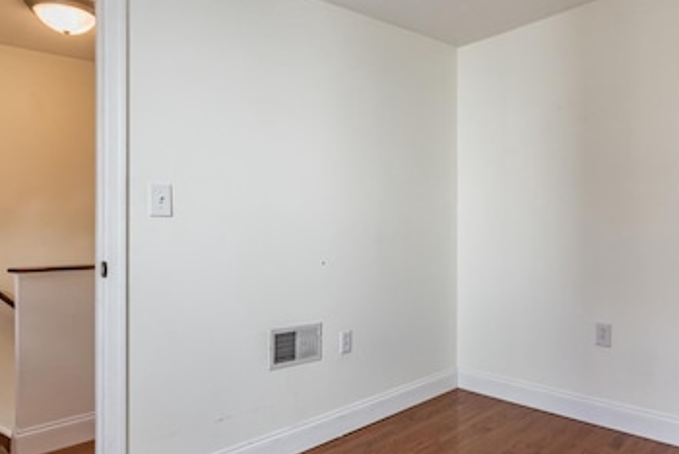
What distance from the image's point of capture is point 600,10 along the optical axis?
8.18 feet

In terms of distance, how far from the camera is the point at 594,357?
2520 mm

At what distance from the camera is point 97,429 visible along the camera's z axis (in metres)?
1.91

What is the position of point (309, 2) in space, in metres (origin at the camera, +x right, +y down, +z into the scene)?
(-0.13, -1.12, 2.51)

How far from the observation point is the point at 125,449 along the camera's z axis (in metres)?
1.91

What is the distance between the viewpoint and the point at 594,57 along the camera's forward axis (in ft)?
8.28

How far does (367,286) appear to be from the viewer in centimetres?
275

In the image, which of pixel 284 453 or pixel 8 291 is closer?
pixel 284 453

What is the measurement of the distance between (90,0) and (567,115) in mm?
2504

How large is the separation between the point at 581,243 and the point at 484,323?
825mm

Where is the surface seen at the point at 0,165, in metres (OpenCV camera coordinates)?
(-1.90, -0.35, 3.00)

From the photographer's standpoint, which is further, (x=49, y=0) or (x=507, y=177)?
(x=507, y=177)

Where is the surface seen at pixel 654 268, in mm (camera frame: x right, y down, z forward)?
(1563, 205, 2292)

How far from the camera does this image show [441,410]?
2.84 metres

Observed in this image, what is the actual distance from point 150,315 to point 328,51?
1.55 meters

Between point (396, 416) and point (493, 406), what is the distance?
23.2 inches

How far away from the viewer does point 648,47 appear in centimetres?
231

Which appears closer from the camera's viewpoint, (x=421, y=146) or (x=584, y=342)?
(x=584, y=342)

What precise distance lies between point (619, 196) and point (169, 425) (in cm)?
235

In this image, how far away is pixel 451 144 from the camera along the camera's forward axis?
320 cm

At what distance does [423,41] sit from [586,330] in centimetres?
196
